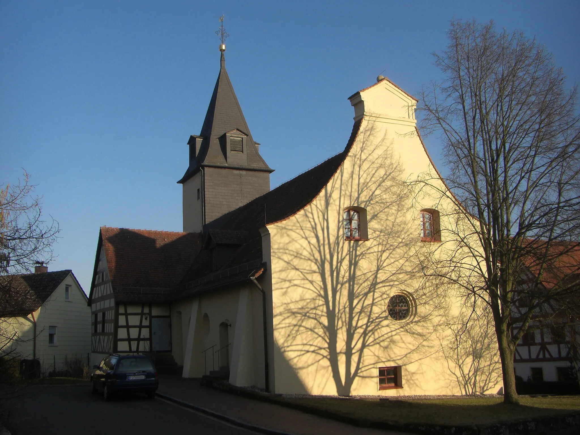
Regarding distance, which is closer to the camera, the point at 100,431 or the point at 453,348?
the point at 100,431

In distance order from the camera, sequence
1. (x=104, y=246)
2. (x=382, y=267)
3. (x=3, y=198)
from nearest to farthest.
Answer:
1. (x=3, y=198)
2. (x=382, y=267)
3. (x=104, y=246)

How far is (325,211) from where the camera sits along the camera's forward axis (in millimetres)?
17875

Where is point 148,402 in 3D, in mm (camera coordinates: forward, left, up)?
(16734, 4207, -5485)

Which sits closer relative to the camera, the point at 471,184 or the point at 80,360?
the point at 471,184

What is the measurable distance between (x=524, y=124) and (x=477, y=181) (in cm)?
186

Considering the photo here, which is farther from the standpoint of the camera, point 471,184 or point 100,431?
point 471,184

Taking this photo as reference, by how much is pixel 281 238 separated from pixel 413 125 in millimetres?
6538

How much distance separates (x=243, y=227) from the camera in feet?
81.5

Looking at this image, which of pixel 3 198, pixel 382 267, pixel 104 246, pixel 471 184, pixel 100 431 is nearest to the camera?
pixel 3 198

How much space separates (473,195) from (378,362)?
630 cm

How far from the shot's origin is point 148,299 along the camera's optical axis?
25750 millimetres

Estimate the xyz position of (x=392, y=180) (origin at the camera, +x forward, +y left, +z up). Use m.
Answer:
(19.00, -3.47, 1.26)

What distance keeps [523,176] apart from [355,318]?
6617 millimetres

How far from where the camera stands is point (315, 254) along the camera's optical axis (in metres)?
17.5

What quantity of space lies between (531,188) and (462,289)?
218 inches

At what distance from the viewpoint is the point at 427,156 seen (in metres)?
19.8

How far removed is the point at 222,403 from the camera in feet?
49.7

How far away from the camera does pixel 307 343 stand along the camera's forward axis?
1695 cm

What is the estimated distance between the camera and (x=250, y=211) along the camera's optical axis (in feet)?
87.5

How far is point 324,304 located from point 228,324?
4.25 meters

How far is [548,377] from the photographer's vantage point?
28.0m

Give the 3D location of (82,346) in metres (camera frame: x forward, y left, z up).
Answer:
(34.44, 12.67, -7.86)
